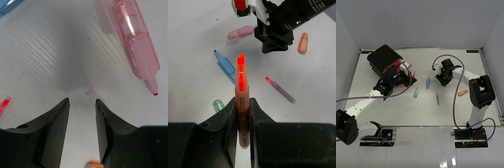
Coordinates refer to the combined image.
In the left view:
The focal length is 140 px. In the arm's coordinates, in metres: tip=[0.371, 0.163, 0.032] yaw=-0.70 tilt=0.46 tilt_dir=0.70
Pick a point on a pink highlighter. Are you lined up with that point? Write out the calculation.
Pink highlighter: pixel (136, 45)
Going straight down, the gripper lands at: (81, 93)
Offset right in the picture ≈ 0.055 m
Offset up in the picture ≈ 0.058 m
Picture right, in the arm's axes = (cos(yaw), sin(yaw)) = (cos(-0.70), sin(-0.70)) = (0.765, -0.644)
Picture up, in the arm's axes = (-sin(yaw), cos(yaw)) = (0.644, 0.765)
Move = offset right * picture right + offset up * picture up = 0.055 * (0.765, -0.644) + 0.058 * (0.644, 0.765) = (0.079, 0.009) m
Target = tip + move = (0.371, 0.163) + (0.079, 0.009) = (0.450, 0.172) m
Distance to move = sqrt(0.079^2 + 0.009^2) = 0.080 m
Lined up (within 0.02 m)? 0.080 >= 0.02, so no
